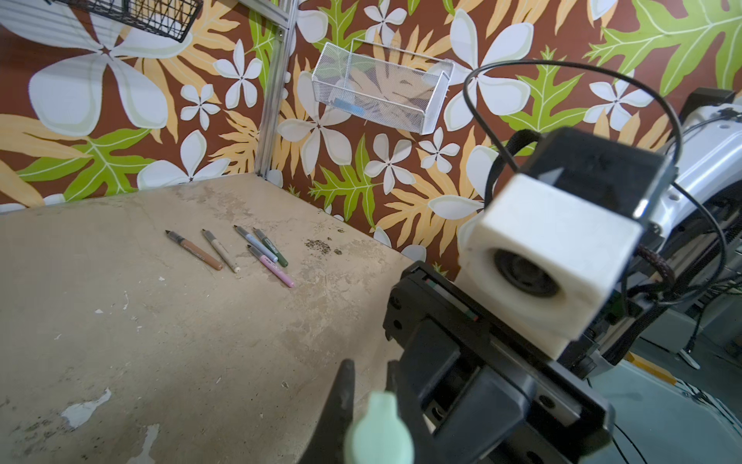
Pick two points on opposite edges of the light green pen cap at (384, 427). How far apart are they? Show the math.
Real span: about 1.4 cm
Edges: (349, 427), (406, 427)
Span in pixels = 406 - 349 = 57 px
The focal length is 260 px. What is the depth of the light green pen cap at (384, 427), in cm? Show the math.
Depth = focal length * real span / span in pixels = 260 * 1.4 / 57 = 6.4 cm
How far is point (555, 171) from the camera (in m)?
0.069
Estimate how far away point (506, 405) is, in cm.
9.8
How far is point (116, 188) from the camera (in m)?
0.504
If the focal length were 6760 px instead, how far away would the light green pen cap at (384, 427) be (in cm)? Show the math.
Depth = focal length * real span / span in pixels = 6760 * 1.4 / 57 = 166.0 cm
